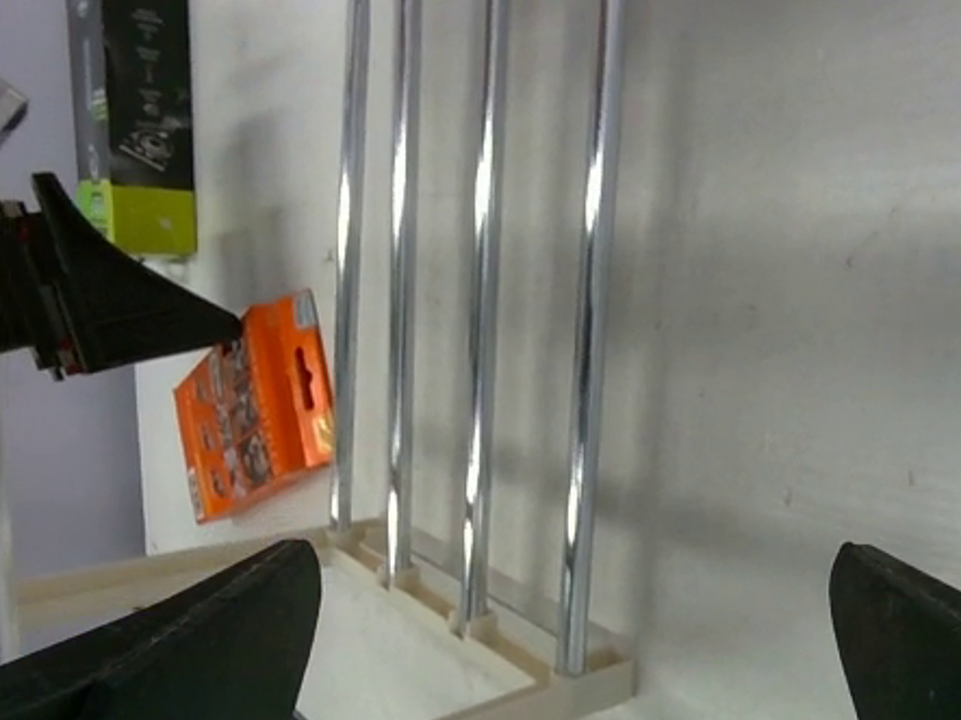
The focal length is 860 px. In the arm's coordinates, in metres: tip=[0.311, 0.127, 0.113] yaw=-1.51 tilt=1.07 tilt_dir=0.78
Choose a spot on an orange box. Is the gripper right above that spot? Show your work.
Orange box: at (254, 404)
Going straight down, the gripper lands at: (890, 472)
Gap right in the picture ≈ -0.370 m
Gap up in the picture ≈ -0.013 m (measured parallel to the ground, though from here the point appears above the landing spot)
Picture right, in the arm's axes = (cos(yaw), sin(yaw)) = (cos(-1.51), sin(-1.51)) = (0.061, -0.998)
Picture up, in the arm's axes = (-sin(yaw), cos(yaw)) = (0.998, 0.061)
Move = gap right × picture right + gap up × picture up = -0.370 × (0.061, -0.998) + (-0.013) × (0.998, 0.061) = (-0.036, 0.368) m
Goal = tip + move = (0.311, 0.127) + (-0.036, 0.368) = (0.275, 0.495) m
Distance to move = √((-0.036)² + 0.368²) = 0.370 m
Lined up (within 0.02 m)? 0.370 ≥ 0.02, so no
